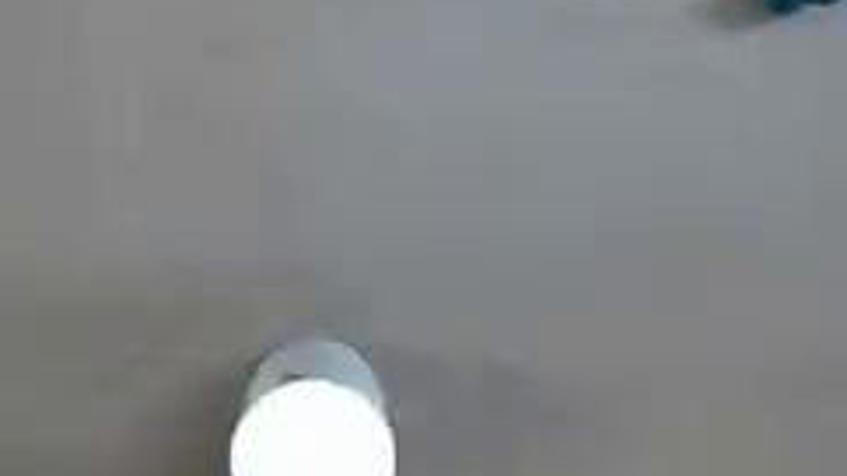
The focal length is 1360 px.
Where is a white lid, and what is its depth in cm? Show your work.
Location: (313, 442)
Endpoints: (232, 460), (393, 460)
Size in pixels = 393 - 232 = 161 px
Physical size ~ 5.7 cm
Distance = focal length * physical size / size in pixels = 1360 * 5.7 / 161 = 48.1 cm
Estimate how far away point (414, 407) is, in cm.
58.7
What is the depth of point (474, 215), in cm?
58.1
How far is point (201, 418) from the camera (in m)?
0.585
